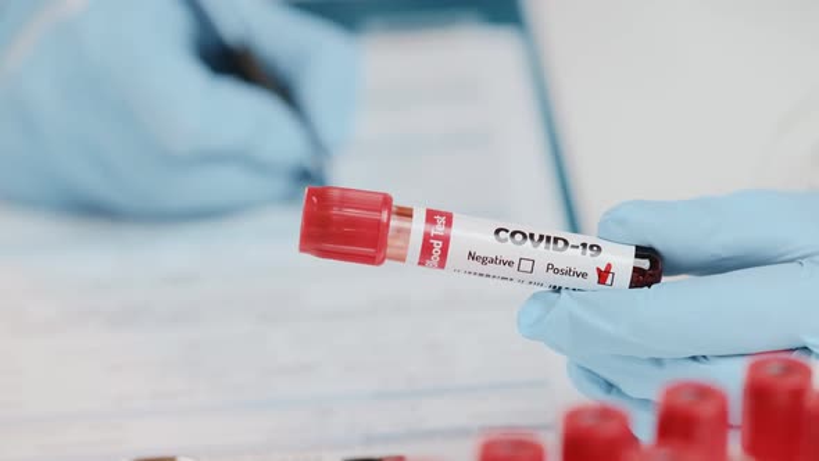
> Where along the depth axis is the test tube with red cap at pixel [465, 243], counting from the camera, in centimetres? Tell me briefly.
The test tube with red cap at pixel [465, 243] lies at roughly 32.4cm from the camera.
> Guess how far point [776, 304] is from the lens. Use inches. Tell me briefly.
Point [776, 304] is at a depth of 13.1in.
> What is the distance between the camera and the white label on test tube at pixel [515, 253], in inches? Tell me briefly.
The white label on test tube at pixel [515, 253] appears at a camera distance of 12.8in.
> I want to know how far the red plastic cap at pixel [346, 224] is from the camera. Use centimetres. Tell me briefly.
The distance between the lens and the red plastic cap at pixel [346, 224] is 32.0cm.
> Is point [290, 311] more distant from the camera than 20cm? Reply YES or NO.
YES
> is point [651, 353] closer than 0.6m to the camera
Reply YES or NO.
YES
